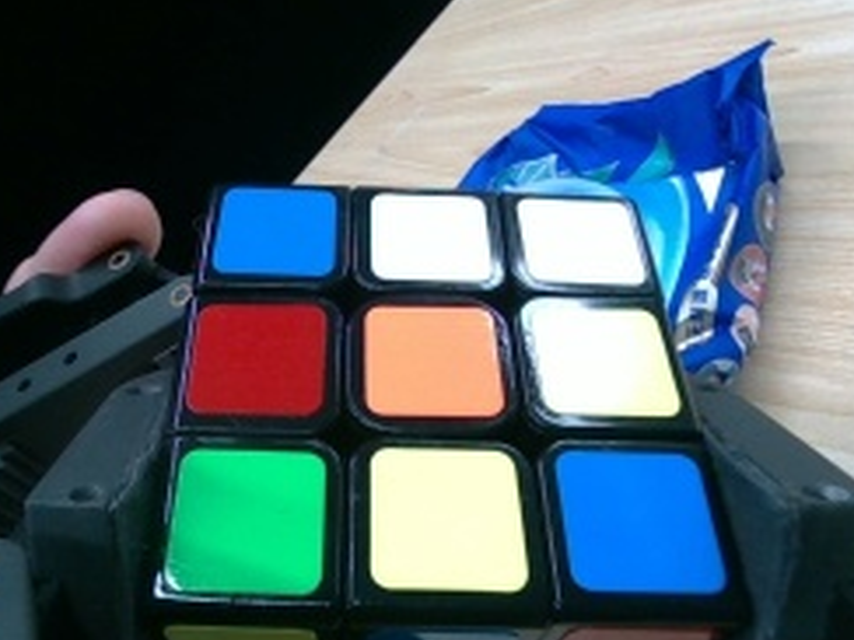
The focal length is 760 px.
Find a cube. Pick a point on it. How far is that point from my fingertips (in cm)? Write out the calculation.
Where the fingertips would meet: pixel (411, 418), depth ≈ 11.2 cm
Cube: pixel (425, 365), depth ≈ 8.4 cm
Ahead = object depth - fingertip depth = 8.4 - 11.2 = -2.8 cm
Right of the fingertips ≈ -0.1 cm
Down from the fingertips ≈ -0.7 cm
Straight-line distance = √(ahead² + right² + down²) = √((-2.8)² + (-0.1)² + (-0.7)²) = 2.9 cm
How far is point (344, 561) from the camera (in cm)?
7.2
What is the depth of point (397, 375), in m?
0.083
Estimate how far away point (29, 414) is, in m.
0.134
